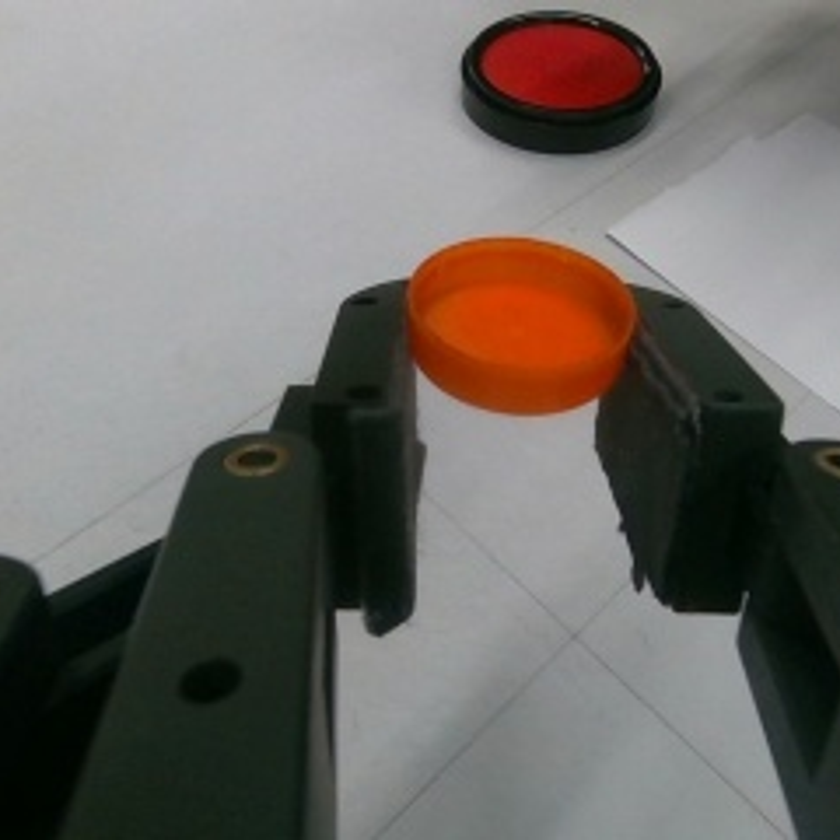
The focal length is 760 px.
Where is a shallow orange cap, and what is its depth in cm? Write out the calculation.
Location: (523, 323)
Opposite edges: (411, 327), (635, 327)
Size in the image = 635 - 411 = 224 px
Real size ≈ 3.1 cm
Distance from the camera = focal length · real size / size in the image = 760 · 3.1 / 224 = 10.5 cm
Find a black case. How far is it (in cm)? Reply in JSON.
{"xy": [558, 68], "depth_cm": 26.0}
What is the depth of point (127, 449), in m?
0.183
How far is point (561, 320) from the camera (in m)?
0.110
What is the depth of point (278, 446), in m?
0.080
